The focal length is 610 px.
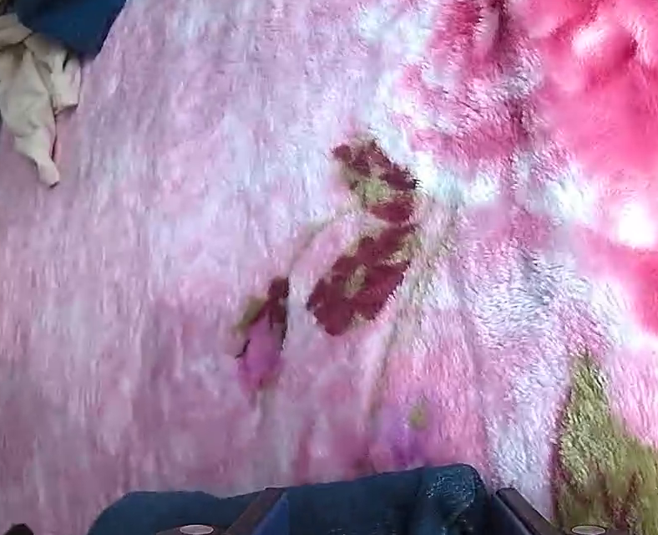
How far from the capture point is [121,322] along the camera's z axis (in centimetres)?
39.2

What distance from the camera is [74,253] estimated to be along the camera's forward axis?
0.498 meters

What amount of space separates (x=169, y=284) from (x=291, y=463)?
0.145m

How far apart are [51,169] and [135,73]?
0.177 metres

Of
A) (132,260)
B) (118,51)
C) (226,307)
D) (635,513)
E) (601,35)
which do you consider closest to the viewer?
(635,513)

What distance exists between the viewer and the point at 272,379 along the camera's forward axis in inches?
9.84

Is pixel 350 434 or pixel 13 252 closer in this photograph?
pixel 350 434

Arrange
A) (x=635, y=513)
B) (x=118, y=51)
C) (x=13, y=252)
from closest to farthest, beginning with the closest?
(x=635, y=513) < (x=118, y=51) < (x=13, y=252)

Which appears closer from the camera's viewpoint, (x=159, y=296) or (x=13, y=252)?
(x=159, y=296)

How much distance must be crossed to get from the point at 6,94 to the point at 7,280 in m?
0.215

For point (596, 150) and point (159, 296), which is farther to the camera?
point (159, 296)

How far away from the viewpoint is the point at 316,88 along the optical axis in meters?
0.256

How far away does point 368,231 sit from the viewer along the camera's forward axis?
218 millimetres

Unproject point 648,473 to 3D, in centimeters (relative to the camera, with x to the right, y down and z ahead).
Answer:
(7.5, 4.7, 12.8)

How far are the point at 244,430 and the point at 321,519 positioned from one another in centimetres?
9.6

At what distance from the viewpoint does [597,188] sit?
15.2 cm

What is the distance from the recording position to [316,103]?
25.3 cm

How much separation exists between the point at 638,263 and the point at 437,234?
6.8 centimetres

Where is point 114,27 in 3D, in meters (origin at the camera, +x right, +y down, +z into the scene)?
(-0.194, -0.221, 0.515)

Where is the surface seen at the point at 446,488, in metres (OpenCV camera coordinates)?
(0.031, 0.059, 0.158)

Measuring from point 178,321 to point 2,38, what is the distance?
1.525 ft

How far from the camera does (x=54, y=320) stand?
1.708 feet

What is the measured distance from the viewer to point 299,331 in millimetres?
241
